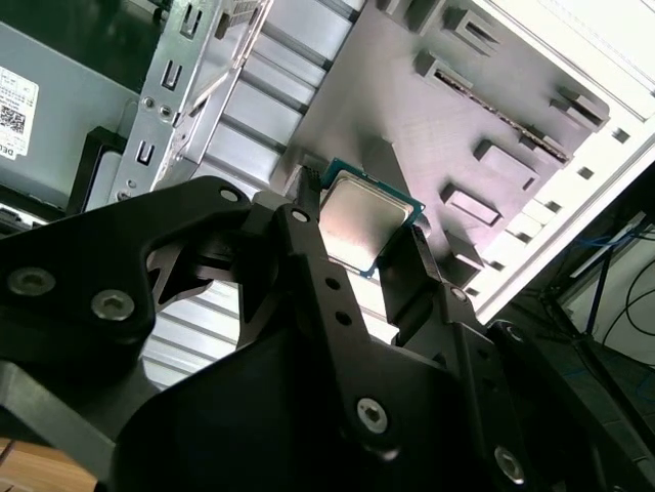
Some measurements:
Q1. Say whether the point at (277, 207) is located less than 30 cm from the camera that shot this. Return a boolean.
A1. True

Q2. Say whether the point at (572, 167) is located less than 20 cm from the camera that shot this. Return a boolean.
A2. False

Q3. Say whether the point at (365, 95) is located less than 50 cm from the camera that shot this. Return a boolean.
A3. True

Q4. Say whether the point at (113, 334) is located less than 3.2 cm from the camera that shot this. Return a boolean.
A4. False

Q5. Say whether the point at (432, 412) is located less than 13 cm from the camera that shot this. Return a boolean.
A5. True

